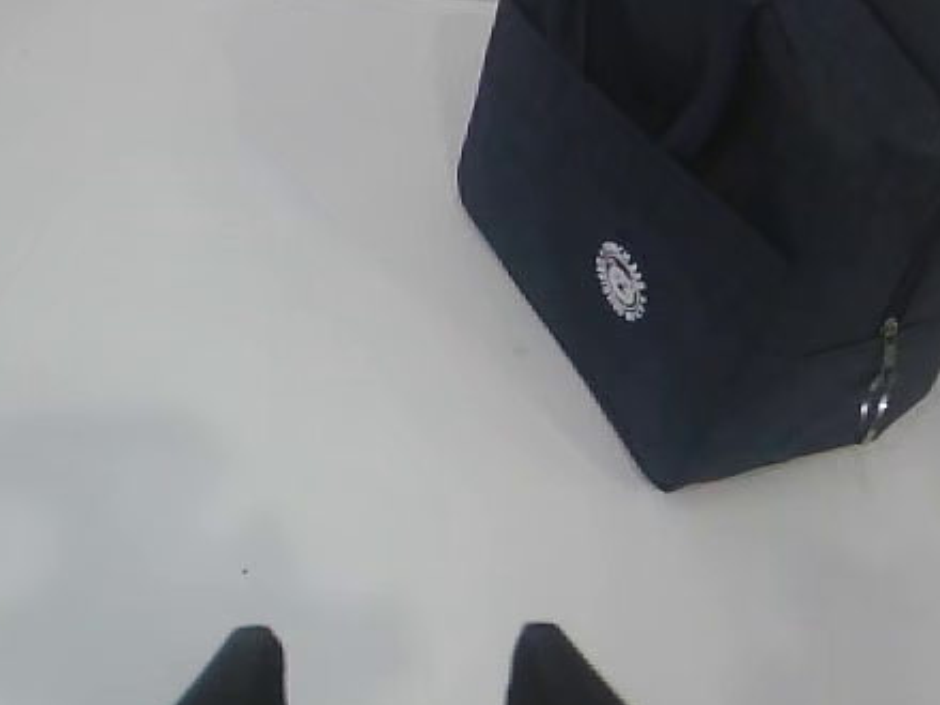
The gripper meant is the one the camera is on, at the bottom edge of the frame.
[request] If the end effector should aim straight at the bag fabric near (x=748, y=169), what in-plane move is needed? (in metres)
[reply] Right 0.104 meters and up 0.032 meters
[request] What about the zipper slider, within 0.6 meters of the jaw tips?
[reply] Yep
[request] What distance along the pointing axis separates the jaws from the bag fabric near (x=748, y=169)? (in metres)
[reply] 0.211 meters
